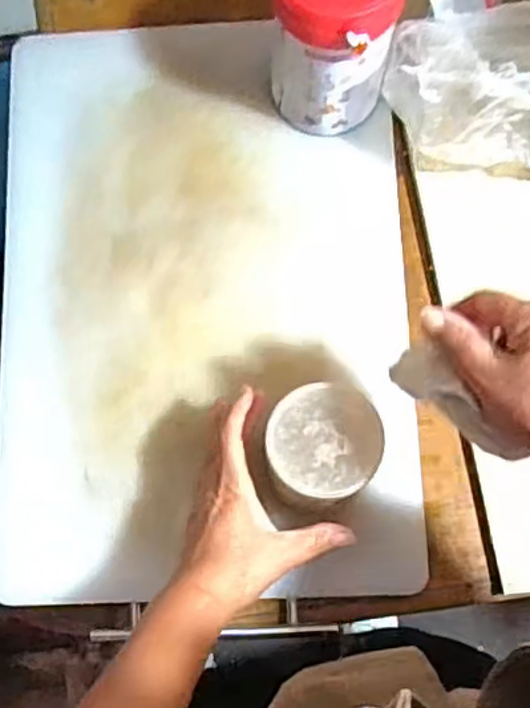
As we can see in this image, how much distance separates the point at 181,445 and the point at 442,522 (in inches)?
8.92

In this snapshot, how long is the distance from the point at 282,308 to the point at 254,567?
10.00 inches

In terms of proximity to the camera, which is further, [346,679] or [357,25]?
[357,25]

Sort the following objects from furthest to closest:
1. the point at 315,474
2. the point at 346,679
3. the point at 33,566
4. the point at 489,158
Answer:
the point at 489,158, the point at 33,566, the point at 315,474, the point at 346,679

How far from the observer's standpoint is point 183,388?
638 millimetres

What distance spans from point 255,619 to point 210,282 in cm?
29.3

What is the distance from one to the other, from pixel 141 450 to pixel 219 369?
9.6cm

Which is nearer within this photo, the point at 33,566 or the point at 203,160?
the point at 33,566

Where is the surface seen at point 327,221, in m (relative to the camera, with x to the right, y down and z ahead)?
(0.055, -0.117, 0.699)

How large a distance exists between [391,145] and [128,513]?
1.319 ft

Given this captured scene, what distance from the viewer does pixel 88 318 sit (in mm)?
665

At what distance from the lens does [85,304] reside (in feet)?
2.19

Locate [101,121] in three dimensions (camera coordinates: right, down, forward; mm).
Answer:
(-151, -212, 720)

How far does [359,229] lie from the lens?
0.70 metres

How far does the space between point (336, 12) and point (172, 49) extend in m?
0.21

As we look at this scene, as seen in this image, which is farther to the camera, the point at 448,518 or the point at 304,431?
the point at 448,518

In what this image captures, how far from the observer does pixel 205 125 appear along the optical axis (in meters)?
0.72

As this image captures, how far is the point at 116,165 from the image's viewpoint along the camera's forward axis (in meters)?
0.71

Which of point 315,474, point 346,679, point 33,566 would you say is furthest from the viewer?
point 33,566

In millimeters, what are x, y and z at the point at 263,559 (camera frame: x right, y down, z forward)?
(-1, 144, 520)

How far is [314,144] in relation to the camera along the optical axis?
71.1cm

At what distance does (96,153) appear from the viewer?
71.3 cm

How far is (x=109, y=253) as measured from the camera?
2.240 feet
